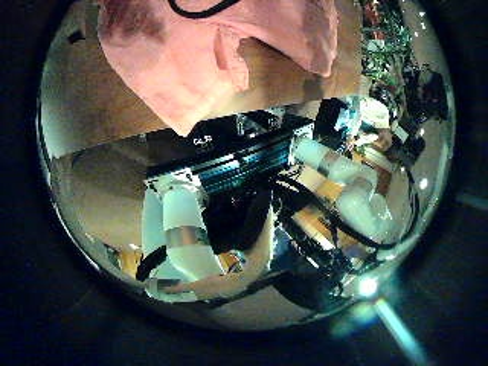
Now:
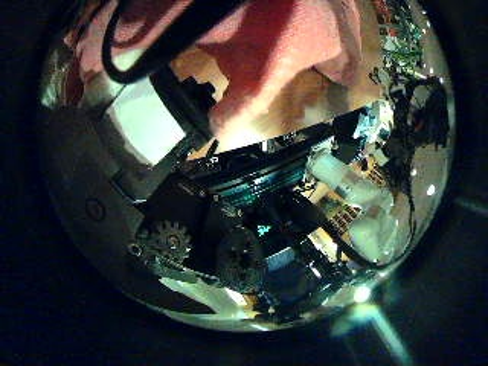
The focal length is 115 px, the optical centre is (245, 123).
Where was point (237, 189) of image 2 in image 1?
[225, 168]
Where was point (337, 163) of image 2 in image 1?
[318, 146]
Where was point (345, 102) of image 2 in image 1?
[320, 90]
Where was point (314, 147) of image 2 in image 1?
[296, 130]
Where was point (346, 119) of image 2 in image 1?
[329, 111]
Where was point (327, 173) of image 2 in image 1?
[309, 154]
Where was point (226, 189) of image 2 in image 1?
[215, 167]
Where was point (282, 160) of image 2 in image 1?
[268, 140]
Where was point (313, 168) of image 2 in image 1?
[296, 150]
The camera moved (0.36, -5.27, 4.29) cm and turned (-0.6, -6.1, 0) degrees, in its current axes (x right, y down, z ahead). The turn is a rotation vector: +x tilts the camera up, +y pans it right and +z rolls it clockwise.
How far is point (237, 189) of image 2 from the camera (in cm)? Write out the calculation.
In image 1: (225, 168)
Lens distortion: too large to triangulate
Estimated depth ≈ 27.3 cm
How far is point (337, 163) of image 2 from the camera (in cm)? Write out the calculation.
In image 1: (318, 146)
Lens distortion: too large to triangulate
Estimated depth ≈ 29.2 cm
